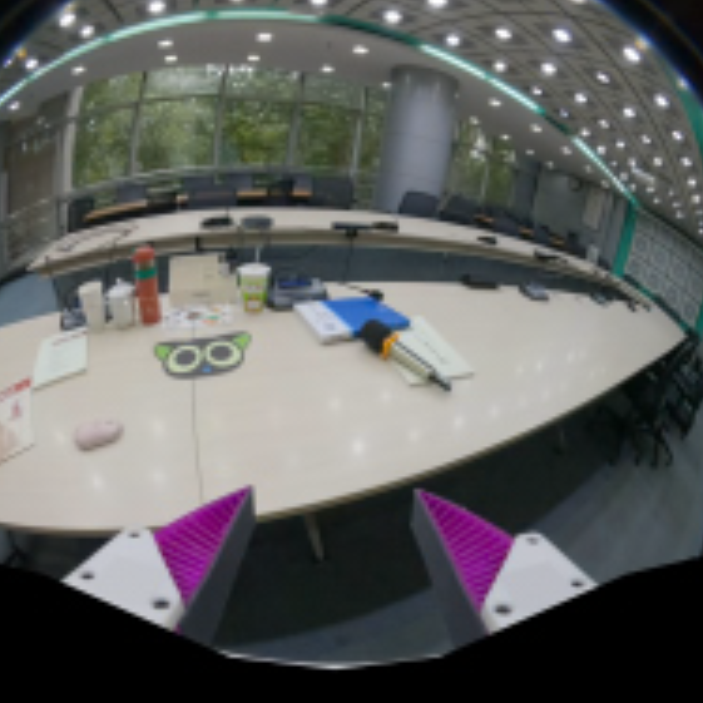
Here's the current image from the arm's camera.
Prompt: hey which is further back, the spot at 498,171 or the spot at 231,137
Answer in a sentence.
Response: Of the spot at 498,171 and the spot at 231,137, the more distant from the viewpoint is the spot at 498,171.

Prompt: Where in the image can you see a large light-coloured table?
Response: 291,422

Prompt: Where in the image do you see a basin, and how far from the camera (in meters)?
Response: This photo doesn't show any basin.

Prompt: Find a wide column and give the pixel.
Response: 415,122

